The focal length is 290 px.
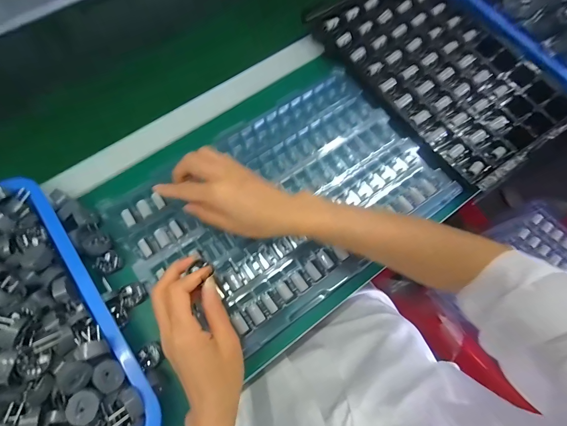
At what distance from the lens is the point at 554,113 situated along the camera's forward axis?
17.24 inches

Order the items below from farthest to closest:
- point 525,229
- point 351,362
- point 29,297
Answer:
point 525,229, point 351,362, point 29,297

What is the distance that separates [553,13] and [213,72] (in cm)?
98.0

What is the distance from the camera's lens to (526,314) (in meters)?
0.23

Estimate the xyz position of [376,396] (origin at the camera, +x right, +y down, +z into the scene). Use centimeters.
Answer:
(12.1, 24.3, 38.6)

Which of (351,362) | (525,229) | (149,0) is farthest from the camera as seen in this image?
(149,0)

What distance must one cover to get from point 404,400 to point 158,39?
1.31 m

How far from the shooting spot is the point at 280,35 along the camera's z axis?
977mm

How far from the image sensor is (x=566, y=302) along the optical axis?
0.744 ft

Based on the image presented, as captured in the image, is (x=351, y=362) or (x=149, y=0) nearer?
(x=351, y=362)

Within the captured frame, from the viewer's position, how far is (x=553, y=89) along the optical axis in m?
0.43

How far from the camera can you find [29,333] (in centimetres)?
27.2

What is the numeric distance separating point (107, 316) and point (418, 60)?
51.1cm

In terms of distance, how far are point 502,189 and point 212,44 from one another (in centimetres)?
115.3

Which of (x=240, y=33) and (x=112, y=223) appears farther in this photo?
(x=240, y=33)

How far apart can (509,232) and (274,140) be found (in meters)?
0.46

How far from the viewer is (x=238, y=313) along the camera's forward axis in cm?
30.2

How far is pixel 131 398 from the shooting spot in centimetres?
25.8

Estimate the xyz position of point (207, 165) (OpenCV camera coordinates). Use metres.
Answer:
(-0.077, -0.047, 0.288)

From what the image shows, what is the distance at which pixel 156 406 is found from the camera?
0.856 feet

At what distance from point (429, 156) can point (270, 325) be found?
0.29 meters

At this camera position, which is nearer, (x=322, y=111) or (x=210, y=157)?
(x=210, y=157)

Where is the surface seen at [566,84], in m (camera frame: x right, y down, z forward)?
(0.389, -0.177, 0.442)
